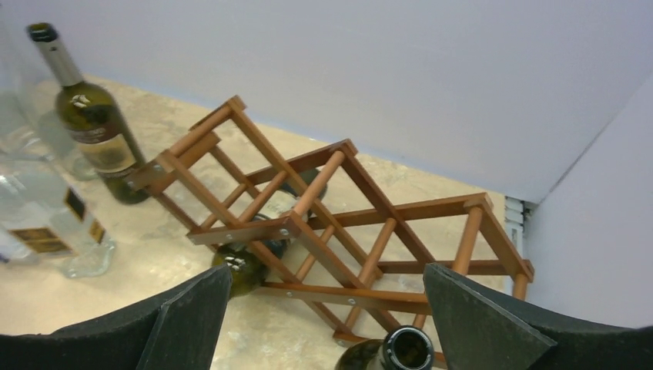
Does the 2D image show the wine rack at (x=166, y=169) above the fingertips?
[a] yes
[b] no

[a] yes

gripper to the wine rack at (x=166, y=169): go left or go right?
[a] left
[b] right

[a] left

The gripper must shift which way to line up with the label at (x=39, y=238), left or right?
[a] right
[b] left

[b] left

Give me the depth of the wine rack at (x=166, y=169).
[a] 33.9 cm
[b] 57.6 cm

[a] 33.9 cm

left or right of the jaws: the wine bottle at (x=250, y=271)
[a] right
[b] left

[b] left

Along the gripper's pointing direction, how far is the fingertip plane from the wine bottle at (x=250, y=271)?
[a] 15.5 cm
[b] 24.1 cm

[a] 15.5 cm

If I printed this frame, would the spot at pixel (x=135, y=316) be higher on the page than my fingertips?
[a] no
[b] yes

[a] no

